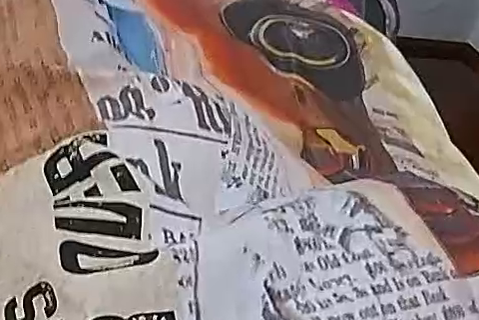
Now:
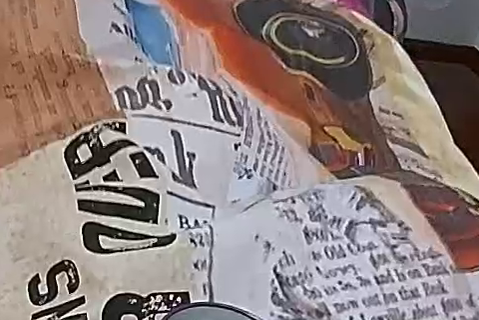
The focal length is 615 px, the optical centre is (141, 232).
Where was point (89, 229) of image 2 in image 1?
[67, 248]
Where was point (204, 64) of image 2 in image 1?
[190, 70]
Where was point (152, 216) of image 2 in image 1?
[134, 232]
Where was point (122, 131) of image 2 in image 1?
[102, 143]
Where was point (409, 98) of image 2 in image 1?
[403, 97]
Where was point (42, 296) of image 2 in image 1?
out of view
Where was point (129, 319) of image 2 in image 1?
out of view
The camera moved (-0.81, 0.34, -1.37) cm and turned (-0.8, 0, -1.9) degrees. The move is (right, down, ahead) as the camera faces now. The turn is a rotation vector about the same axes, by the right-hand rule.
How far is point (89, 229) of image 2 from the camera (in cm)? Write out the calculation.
Match in image 1: (67, 248)
Lens distortion: small
Without the rotation = (67, 248) rotated by (0.8, 0, 1.9) degrees = (67, 237)
Parallax in x = 67 - 89 = -22 px
Pixels from centre = 67 - 141 = -74 px
Depth = (focal length * move right - pixels from centre * move ahead) / parallax = (615 * (-0.81) - (-74) * (-1.37)) / (-22) = (-498.15 - 101.38) / (-22) = -599.53 / (-22) = 27.3 cm
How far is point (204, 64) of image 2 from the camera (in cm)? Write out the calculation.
Match in image 1: (190, 70)
Lens distortion: small
Without the rotation = (190, 70) rotated by (0.8, 0, 1.9) degrees = (196, 63)
Parallax in x = 196 - 204 = -8 px, too small to triangulate
Estimated depth ≈ 52.7 cm
